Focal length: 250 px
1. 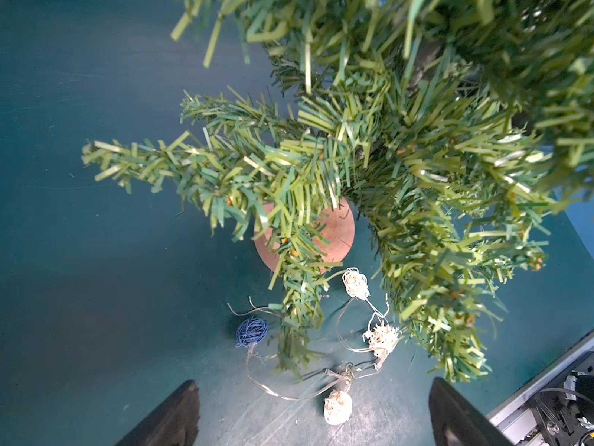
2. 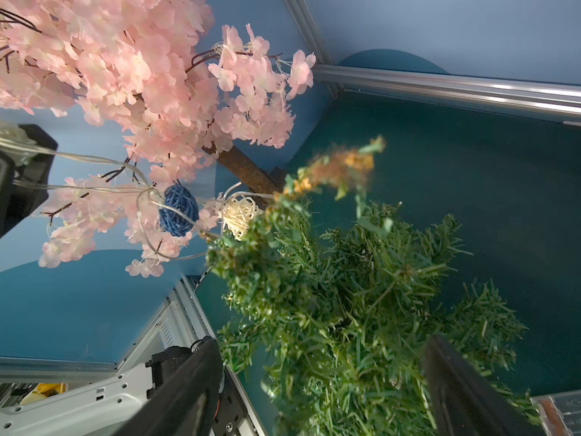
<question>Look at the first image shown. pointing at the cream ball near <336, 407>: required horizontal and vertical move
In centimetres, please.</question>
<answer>2.3 to the right and 16.2 down</answer>
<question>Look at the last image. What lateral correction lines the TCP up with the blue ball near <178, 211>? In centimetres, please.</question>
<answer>22.0 to the left</answer>
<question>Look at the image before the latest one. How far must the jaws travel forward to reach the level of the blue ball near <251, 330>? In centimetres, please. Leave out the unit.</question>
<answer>11.3</answer>
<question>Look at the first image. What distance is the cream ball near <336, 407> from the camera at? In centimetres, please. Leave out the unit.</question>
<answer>24.7</answer>
